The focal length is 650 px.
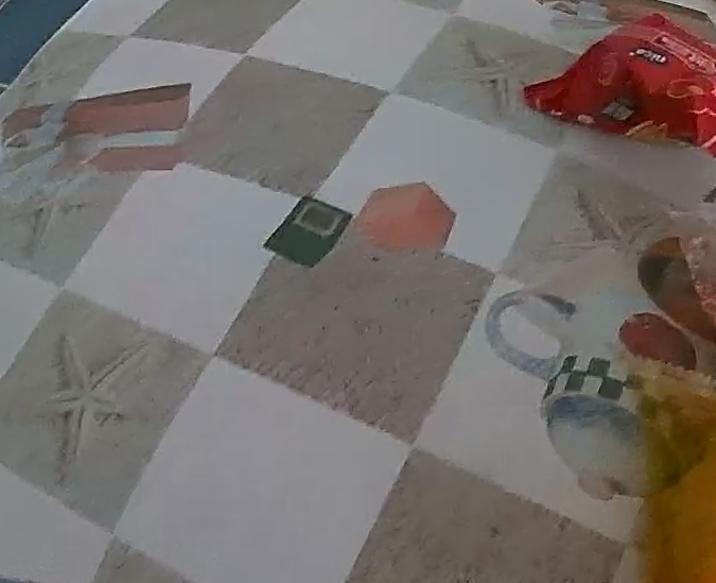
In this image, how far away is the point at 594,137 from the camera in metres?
0.230

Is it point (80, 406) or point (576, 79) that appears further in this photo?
point (576, 79)

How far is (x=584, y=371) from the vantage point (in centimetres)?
18.3

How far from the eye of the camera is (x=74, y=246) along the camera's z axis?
220mm

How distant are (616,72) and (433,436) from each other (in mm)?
137

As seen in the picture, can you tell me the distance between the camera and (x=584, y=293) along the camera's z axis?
197mm

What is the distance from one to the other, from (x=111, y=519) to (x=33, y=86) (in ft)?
0.696

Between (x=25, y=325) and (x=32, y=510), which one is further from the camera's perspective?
(x=25, y=325)

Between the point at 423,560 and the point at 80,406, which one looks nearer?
the point at 423,560

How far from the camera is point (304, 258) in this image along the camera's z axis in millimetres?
208

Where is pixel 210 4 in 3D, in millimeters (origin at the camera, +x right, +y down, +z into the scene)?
(-69, -141, 288)

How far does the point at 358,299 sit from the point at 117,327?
7.8cm

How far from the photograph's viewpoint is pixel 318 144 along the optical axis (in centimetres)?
23.3

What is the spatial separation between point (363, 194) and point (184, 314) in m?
0.071

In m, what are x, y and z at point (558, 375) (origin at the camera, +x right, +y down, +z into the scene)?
(0.058, 0.023, 0.183)

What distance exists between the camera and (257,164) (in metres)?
0.231

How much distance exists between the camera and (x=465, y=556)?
0.159 meters

